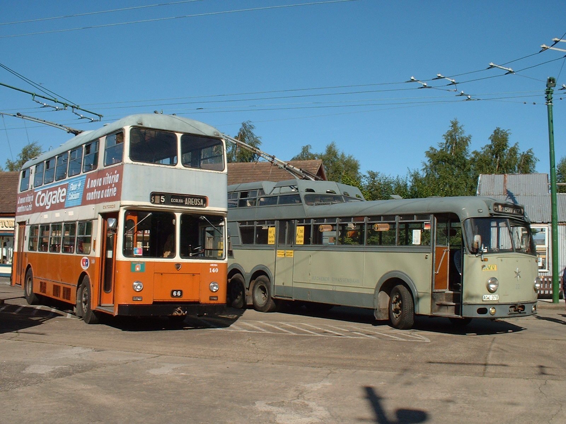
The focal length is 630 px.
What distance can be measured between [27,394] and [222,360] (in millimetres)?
3385

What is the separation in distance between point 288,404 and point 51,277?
456 inches

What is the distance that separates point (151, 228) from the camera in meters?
13.0

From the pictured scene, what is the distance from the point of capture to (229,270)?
19844 mm

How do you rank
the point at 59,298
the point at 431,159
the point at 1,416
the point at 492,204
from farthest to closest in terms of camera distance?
the point at 431,159 → the point at 59,298 → the point at 492,204 → the point at 1,416

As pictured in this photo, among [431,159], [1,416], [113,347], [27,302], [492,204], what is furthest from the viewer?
[431,159]

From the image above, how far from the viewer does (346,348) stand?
37.9ft

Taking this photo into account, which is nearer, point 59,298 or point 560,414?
point 560,414

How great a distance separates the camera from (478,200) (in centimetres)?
1336

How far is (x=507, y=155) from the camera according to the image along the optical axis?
67.9 meters

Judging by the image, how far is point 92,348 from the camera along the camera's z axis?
1110cm

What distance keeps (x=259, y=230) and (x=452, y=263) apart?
6.71 meters

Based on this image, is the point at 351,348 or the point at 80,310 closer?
the point at 351,348

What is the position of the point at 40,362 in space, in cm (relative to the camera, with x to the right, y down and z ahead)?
(-370, 230, 965)

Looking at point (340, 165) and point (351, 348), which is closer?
point (351, 348)

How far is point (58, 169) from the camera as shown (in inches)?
677

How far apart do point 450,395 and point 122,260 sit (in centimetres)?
713

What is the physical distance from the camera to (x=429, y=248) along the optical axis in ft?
44.7

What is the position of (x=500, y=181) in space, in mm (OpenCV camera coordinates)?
(10667, -1484, 30984)

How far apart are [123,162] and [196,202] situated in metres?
1.73

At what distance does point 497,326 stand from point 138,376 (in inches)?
378

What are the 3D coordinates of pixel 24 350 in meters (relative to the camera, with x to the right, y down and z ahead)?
(-4.42, 2.37, 10.80)

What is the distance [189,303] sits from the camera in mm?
13234
